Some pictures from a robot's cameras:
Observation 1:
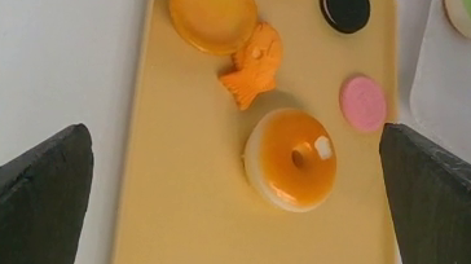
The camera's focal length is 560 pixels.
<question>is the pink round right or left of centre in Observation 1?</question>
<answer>Right.</answer>
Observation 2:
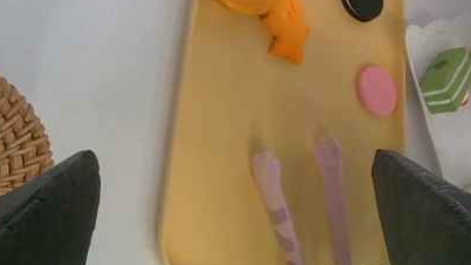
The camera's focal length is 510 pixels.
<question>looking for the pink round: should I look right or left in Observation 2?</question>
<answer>Right.</answer>
